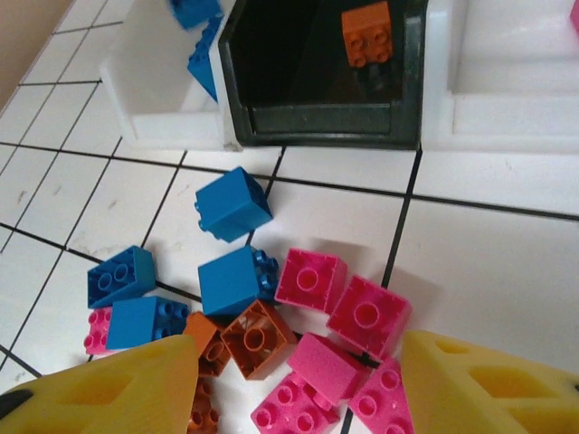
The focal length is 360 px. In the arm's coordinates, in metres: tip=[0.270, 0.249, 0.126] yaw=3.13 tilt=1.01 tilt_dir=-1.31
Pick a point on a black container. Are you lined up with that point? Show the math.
Black container: pixel (317, 117)
Spot straight below the gripper: (375, 377)
Error right in the image ≈ -0.012 m
Error up in the image ≈ 0.143 m
Image right, in the arm's axes = (cos(yaw), sin(yaw)) = (cos(3.13), sin(3.13)) = (-1.000, 0.012)
Image up, in the arm's axes = (-sin(yaw), cos(yaw)) = (-0.012, -1.000)
Move = error right × image right + error up × image up = -0.012 × (-1.000, 0.012) + 0.143 × (-0.012, -1.000) = (0.010, -0.143) m
Goal = tip + move = (0.270, 0.249) + (0.010, -0.143) = (0.280, 0.106) m
Distance to move = √(0.010² + (-0.143)²) = 0.143 m
Lined up (within 0.02 m)? 0.143 ≥ 0.02, so no
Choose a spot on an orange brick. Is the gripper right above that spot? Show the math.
Orange brick: pixel (367, 33)
Spot straight below the gripper: (375, 377)
Error right in the image ≈ 0.027 m (as if seen from straight overhead; perspective puts the point's pixel left of the landing spot)
Error up in the image ≈ 0.211 m
Image right, in the arm's axes = (cos(yaw), sin(yaw)) = (cos(3.13), sin(3.13)) = (-1.000, 0.012)
Image up, in the arm's axes = (-sin(yaw), cos(yaw)) = (-0.012, -1.000)
Move = error right × image right + error up × image up = 0.027 × (-1.000, 0.012) + 0.211 × (-0.012, -1.000) = (-0.030, -0.211) m
Goal = tip + move = (0.270, 0.249) + (-0.030, -0.211) = (0.240, 0.038) m
Distance to move = √((-0.030)² + (-0.211)²) = 0.213 m
Lined up (within 0.02 m)? 0.213 ≥ 0.02, so no
